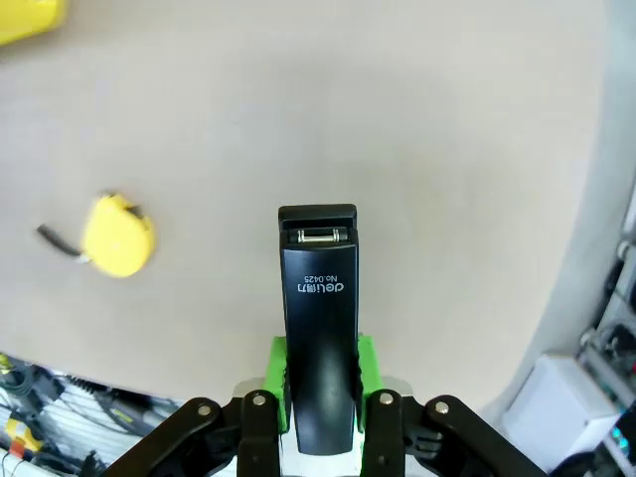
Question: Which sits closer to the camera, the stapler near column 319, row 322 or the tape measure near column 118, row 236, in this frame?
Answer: The stapler, it seems.

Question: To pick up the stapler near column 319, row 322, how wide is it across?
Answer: I'd put it at 2.4 centimetres.

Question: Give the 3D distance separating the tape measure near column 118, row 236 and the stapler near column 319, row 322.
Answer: Approximately 21.1 centimetres.

